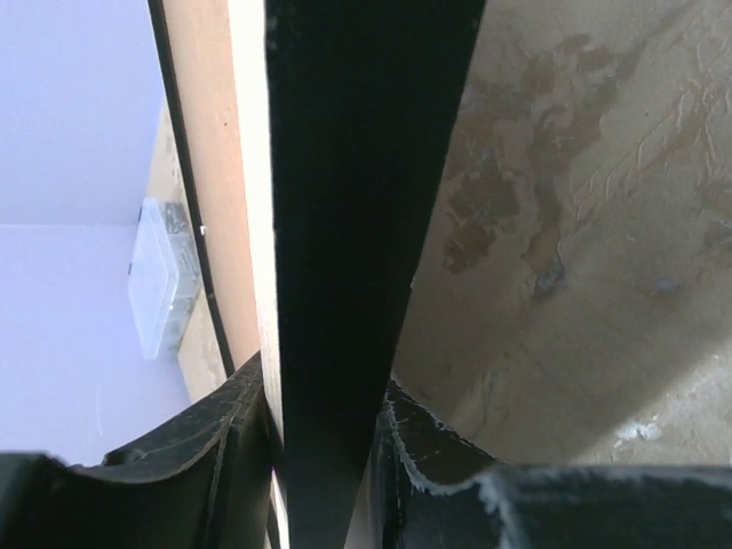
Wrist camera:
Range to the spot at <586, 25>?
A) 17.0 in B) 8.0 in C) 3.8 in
B)
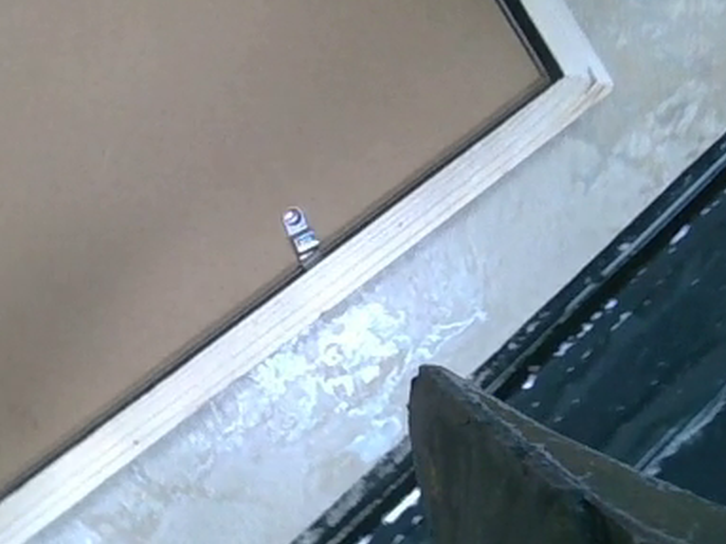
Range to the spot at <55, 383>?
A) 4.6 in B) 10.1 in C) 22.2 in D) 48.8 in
B)
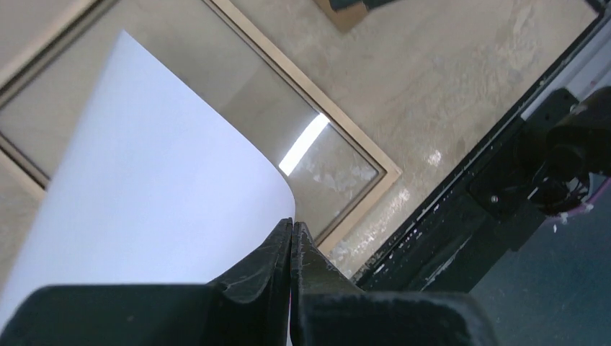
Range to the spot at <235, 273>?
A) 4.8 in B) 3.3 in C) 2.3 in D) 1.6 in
B)
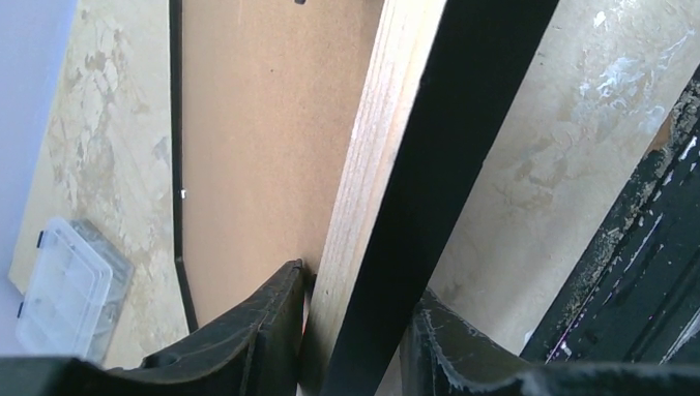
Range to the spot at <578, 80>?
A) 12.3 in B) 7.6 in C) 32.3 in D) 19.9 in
A)
